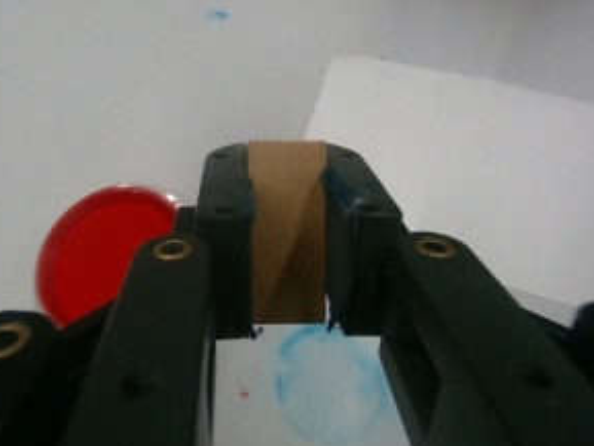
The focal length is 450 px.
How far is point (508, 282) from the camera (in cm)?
19.6
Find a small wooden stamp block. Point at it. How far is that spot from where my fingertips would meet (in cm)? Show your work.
Where the fingertips would meet: at (276, 192), depth: about 10.8 cm
Small wooden stamp block: at (288, 225), depth: about 9.4 cm
Ahead = object depth - fingertip depth = 9.4 - 10.8 = -1.4 cm
Right of the fingertips: about 0.2 cm
Down from the fingertips: about 0.7 cm
Total distance = sqrt(ahead^2 + right^2 + down^2) = sqrt((-1.4)^2 + 0.2^2 + 0.7^2) = 1.6 cm
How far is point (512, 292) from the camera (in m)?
0.195
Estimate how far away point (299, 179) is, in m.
0.093
